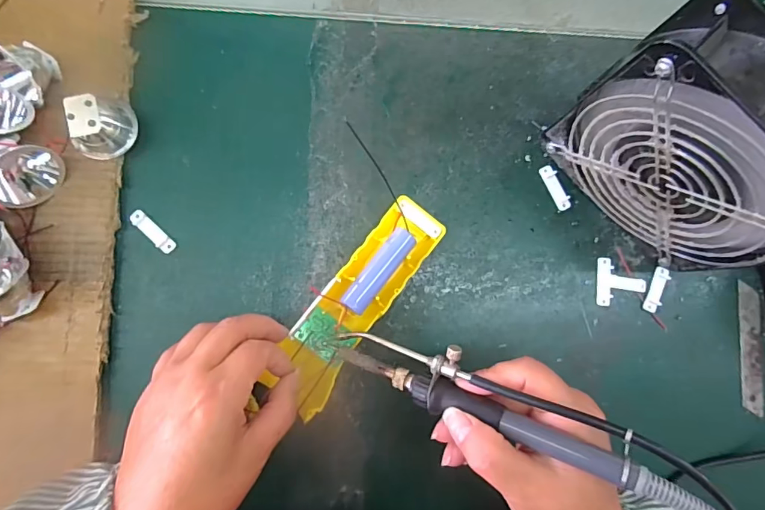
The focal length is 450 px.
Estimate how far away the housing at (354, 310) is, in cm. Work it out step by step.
Opposite edges: (434, 217), (297, 412)
True size: about 16.2 cm
Apparent size = sqrt((434 - 297)^2 + (412 - 217)^2) = 238 px
Depth = focal length * true size / apparent size = 450 * 16.2 / 238 = 30.6 cm
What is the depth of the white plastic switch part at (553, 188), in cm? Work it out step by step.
Opposite edges: (544, 165), (567, 210)
True size: about 4.0 cm
Apparent size = sqrt((567 - 544)^2 + (210 - 165)^2) = 51 px
Depth = focal length * true size / apparent size = 450 * 4.0 / 51 = 35.3 cm
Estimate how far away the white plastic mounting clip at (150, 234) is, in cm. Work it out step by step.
Opposite edges: (132, 213), (173, 251)
True size: about 4.0 cm
Apparent size = sqrt((173 - 132)^2 + (251 - 213)^2) = 56 px
Depth = focal length * true size / apparent size = 450 * 4.0 / 56 = 32.1 cm
